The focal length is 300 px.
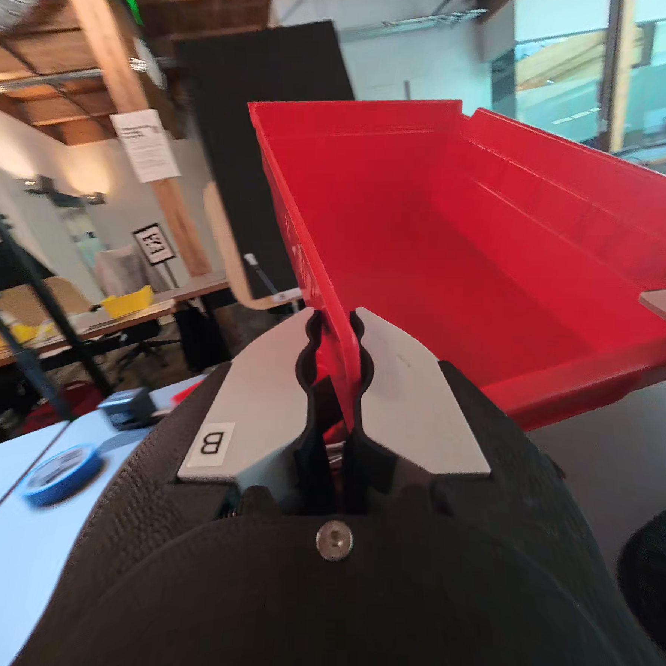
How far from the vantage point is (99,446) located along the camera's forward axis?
0.530m

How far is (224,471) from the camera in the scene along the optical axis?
0.211 feet

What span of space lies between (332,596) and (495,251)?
0.982ft

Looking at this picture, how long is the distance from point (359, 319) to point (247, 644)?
0.297 feet

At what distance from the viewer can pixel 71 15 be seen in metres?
2.905

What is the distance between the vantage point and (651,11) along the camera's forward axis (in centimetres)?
398.0

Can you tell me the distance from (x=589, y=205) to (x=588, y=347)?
9.8 centimetres

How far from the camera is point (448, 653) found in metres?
0.038

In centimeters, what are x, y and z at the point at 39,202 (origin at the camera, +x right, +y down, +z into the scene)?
(-387.5, -172.9, 404.4)

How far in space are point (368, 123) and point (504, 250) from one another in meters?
0.173

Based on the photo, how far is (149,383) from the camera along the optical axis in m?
2.431

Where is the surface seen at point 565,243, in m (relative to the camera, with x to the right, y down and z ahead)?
(0.173, -0.067, 0.221)

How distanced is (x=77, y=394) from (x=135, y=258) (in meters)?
1.319

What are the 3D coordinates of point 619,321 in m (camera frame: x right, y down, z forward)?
(0.188, -0.008, 0.195)

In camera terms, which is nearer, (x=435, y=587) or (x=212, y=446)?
(x=435, y=587)

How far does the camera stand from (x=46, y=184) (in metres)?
3.976

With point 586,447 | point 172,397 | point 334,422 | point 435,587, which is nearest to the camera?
point 435,587

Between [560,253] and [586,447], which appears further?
[586,447]

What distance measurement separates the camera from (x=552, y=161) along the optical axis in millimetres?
222

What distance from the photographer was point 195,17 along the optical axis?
12.280ft

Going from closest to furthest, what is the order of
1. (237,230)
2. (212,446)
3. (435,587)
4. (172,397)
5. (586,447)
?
(435,587), (212,446), (586,447), (237,230), (172,397)

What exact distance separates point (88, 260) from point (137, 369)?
11.072ft

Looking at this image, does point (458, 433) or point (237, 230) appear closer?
point (458, 433)
